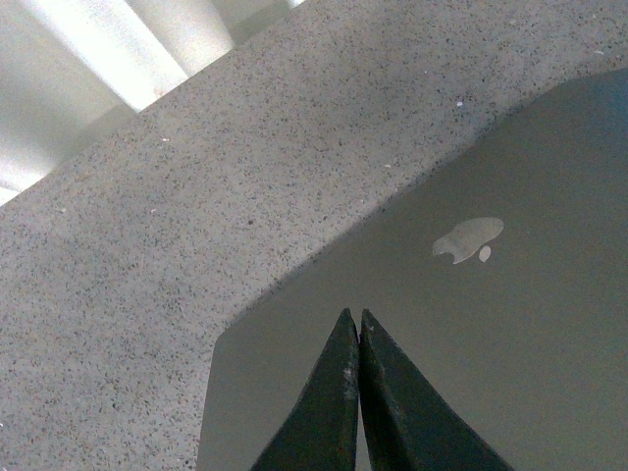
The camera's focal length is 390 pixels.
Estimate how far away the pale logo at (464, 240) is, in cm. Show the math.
Real span ≈ 3.9 cm
Opposite edges: (434, 244), (496, 237)
Apparent span = sqrt((496 - 434)^2 + (244 - 237)^2) = 62 px
Distance = focal length * real span / apparent span = 390 * 3.9 / 62 = 24.5 cm
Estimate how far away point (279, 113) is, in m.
0.332
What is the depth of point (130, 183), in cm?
34.0
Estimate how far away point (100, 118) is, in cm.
37.8
